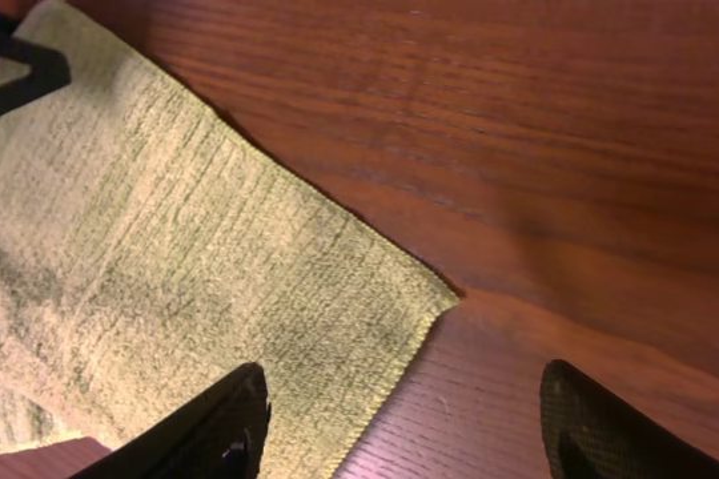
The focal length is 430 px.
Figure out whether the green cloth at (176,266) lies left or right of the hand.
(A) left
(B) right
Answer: (A)
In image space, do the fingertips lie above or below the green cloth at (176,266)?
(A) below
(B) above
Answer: (A)
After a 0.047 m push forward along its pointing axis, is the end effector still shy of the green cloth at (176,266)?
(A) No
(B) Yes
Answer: (B)
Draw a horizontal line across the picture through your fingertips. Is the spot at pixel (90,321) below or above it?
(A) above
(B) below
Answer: (A)
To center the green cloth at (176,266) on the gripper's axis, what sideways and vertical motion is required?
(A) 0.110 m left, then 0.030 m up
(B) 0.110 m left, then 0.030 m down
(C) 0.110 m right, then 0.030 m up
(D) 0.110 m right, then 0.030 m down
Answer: (B)
